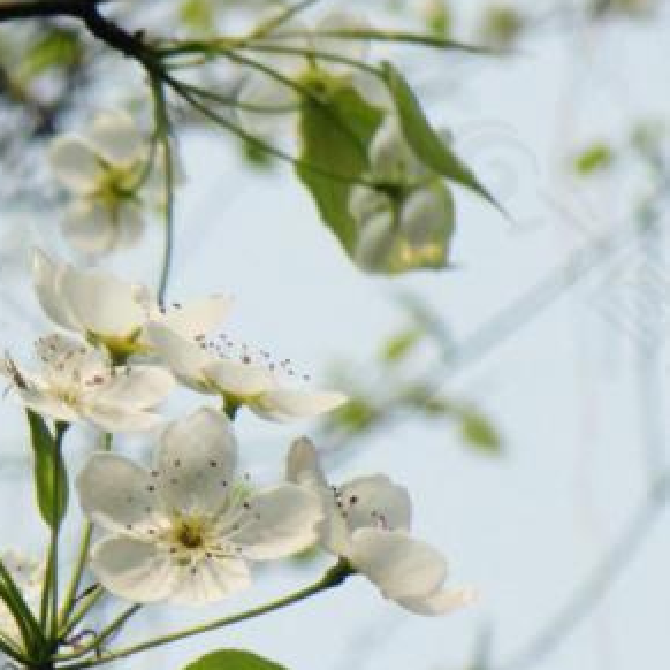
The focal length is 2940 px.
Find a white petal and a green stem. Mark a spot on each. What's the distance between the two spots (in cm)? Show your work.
White petal: pixel (399, 565), depth ≈ 39.2 cm
Green stem: pixel (229, 620), depth ≈ 37.6 cm
Gap across the image ≈ 2.5 cm
Depth gap = 39.2 - 37.6 = 1.6 cm
Total distance = sqrt(gap across the image^2 + depth gap^2) = sqrt(2.5^2 + 1.6^2) = 3.0 cm
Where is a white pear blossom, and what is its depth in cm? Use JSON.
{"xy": [189, 516], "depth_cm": 39.6}
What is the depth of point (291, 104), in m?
0.511
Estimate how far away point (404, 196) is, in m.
0.497
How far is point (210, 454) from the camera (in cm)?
39.7
